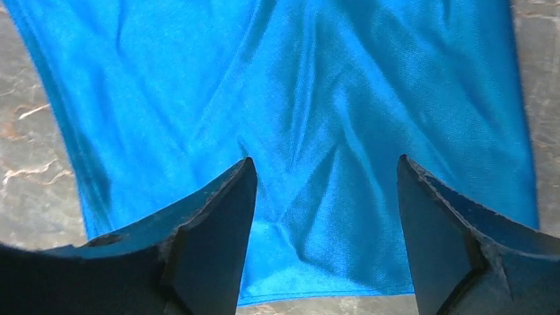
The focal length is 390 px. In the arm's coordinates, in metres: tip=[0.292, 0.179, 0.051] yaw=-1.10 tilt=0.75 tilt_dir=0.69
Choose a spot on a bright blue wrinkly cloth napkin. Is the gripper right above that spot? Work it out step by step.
Bright blue wrinkly cloth napkin: at (285, 36)
Spot straight below the gripper: (344, 143)
Gap right in the picture ≈ -0.029 m
Gap up in the picture ≈ 0.053 m
Picture right, in the arm's axes = (cos(yaw), sin(yaw)) = (cos(-1.10), sin(-1.10)) = (0.454, -0.891)
Picture up, in the arm's axes = (-sin(yaw), cos(yaw)) = (0.891, 0.454)
Move = gap right × picture right + gap up × picture up = -0.029 × (0.454, -0.891) + 0.053 × (0.891, 0.454) = (0.034, 0.050) m
Goal = tip + move = (0.292, 0.179) + (0.034, 0.050) = (0.326, 0.229) m
Distance to move = √(0.034² + 0.050²) = 0.060 m
Lined up (within 0.02 m)? 0.060 ≥ 0.02, so no
